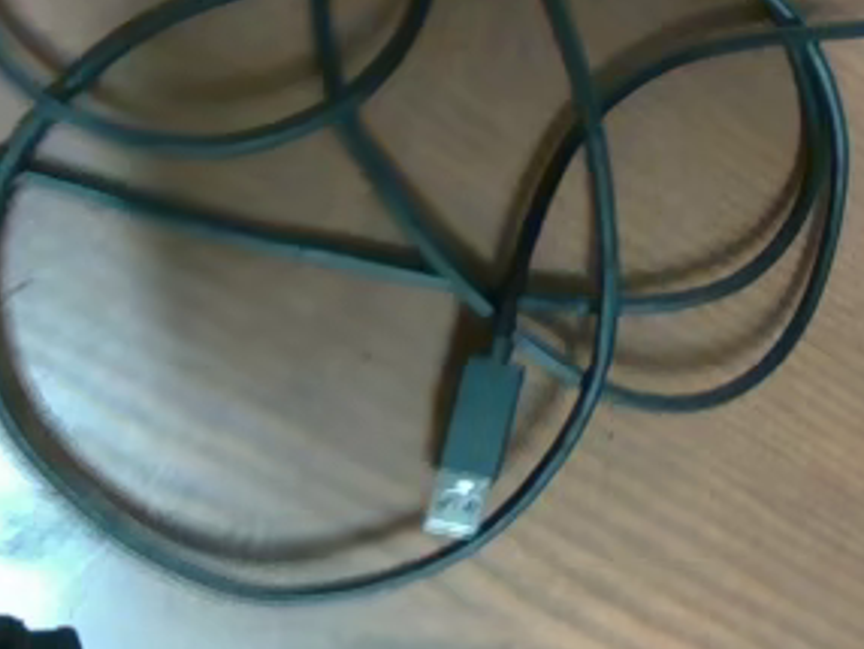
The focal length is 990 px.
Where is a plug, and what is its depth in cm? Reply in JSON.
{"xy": [493, 375], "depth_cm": 22.7}
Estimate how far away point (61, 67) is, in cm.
19.7
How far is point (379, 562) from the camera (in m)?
0.232
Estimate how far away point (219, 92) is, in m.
0.207
